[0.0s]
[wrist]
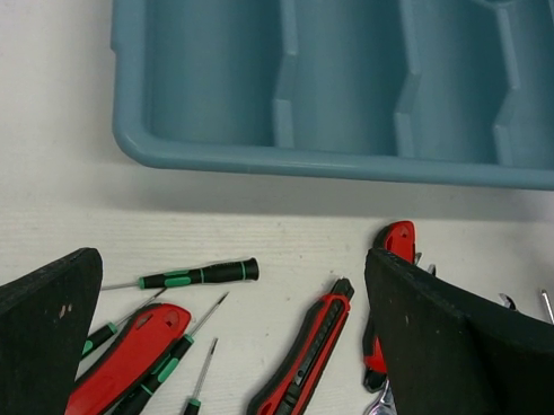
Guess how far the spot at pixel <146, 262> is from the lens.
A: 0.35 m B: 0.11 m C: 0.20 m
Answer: A
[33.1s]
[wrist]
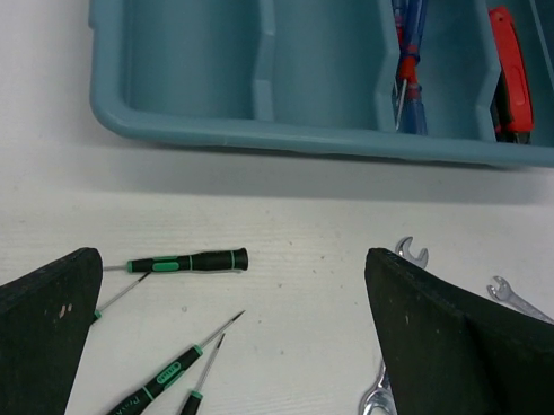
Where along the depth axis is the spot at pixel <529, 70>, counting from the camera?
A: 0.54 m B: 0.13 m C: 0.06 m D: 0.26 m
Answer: A
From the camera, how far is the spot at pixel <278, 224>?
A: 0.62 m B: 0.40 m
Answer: B
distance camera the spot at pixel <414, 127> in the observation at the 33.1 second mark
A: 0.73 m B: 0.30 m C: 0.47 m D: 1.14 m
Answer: C
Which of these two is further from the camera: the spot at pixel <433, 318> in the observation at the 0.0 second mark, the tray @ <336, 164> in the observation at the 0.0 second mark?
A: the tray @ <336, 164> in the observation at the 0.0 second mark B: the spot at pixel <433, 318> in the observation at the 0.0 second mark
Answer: A
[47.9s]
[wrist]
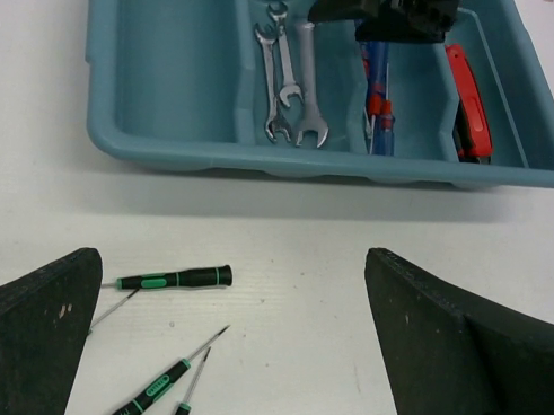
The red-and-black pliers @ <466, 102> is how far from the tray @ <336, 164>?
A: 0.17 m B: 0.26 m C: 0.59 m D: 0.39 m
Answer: B
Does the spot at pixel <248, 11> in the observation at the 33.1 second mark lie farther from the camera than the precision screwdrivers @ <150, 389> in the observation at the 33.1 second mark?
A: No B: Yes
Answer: B
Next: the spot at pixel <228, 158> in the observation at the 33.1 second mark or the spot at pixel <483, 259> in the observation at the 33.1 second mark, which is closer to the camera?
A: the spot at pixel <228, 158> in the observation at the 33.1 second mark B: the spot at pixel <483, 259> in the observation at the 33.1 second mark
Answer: A
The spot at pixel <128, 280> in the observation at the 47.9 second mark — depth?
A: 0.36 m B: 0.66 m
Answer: A
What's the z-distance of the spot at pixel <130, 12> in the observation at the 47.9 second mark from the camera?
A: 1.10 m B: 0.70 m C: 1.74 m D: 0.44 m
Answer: D
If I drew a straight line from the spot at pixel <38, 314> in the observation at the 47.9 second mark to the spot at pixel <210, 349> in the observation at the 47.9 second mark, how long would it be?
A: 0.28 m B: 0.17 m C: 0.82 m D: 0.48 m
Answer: A
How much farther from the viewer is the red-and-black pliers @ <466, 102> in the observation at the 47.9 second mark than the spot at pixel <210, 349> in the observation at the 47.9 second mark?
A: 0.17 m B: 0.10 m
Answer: A
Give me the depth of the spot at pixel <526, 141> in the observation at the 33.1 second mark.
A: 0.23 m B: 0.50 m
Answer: B
